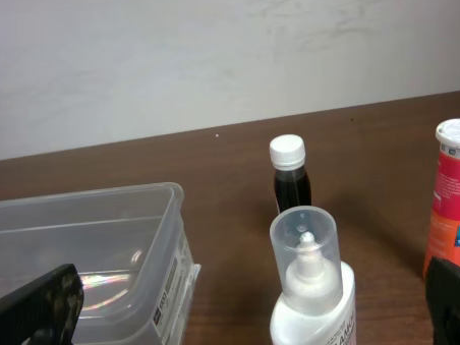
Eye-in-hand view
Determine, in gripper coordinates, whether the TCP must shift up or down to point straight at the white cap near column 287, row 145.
down
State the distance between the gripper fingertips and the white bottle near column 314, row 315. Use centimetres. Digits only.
8.8
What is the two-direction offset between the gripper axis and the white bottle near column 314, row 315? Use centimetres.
right: 3.7, down: 6.7
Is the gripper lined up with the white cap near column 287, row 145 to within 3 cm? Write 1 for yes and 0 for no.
0
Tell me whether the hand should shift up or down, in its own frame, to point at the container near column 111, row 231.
down
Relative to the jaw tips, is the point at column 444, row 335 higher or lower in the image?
lower
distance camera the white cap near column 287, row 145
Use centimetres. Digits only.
28.7
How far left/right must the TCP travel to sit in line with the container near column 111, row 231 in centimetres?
left: 12.7
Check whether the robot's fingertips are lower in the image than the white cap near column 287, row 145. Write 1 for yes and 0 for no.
1
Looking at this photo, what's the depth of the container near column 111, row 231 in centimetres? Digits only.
32.1
